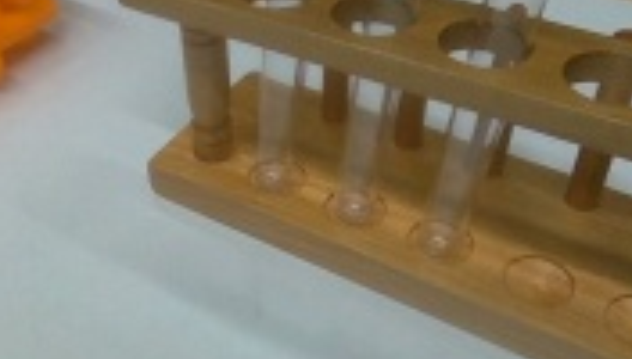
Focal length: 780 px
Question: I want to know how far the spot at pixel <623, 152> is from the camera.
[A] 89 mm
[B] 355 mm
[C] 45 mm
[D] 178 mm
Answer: [D]

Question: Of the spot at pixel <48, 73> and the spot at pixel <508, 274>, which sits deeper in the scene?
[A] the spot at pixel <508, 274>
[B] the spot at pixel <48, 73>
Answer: [B]

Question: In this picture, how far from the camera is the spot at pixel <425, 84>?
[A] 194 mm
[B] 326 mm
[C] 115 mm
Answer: [A]

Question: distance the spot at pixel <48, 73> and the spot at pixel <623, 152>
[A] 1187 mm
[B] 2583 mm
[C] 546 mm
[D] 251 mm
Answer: [D]

